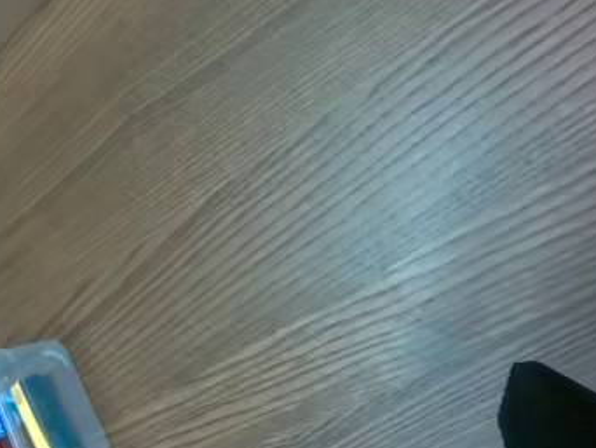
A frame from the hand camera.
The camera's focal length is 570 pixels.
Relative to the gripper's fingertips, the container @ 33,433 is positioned 16 centimeters to the left, 30 centimeters down and 26 centimeters forward.
